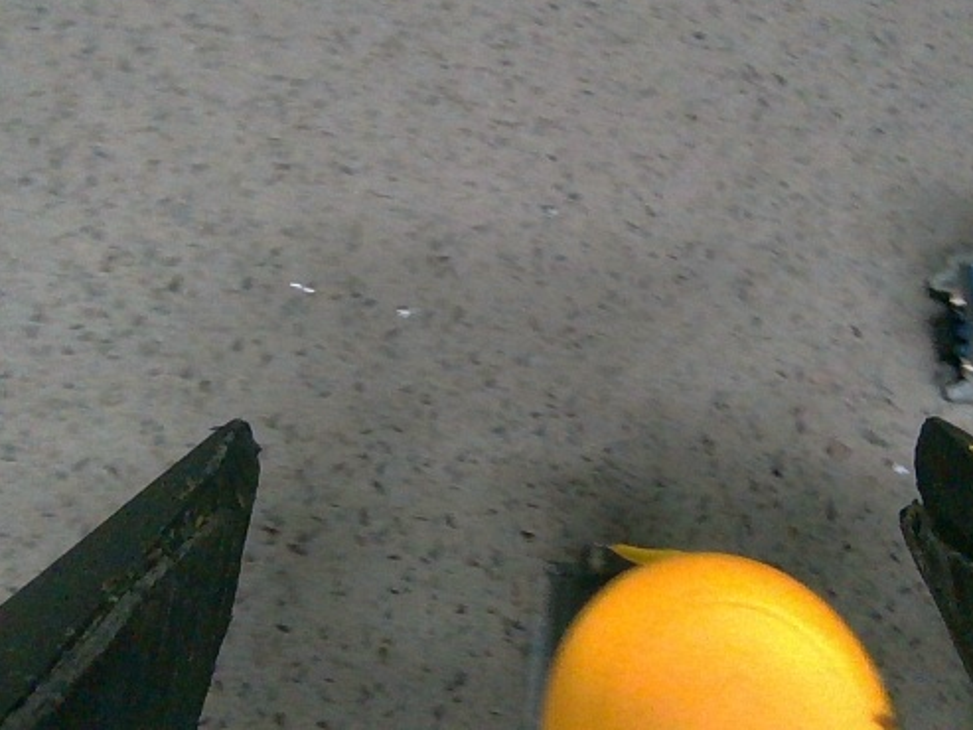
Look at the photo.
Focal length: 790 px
What's the straight-line gap from fingertip to the round yellow-orange cap near (x=697, y=640)?
Answer: around 0.029 m
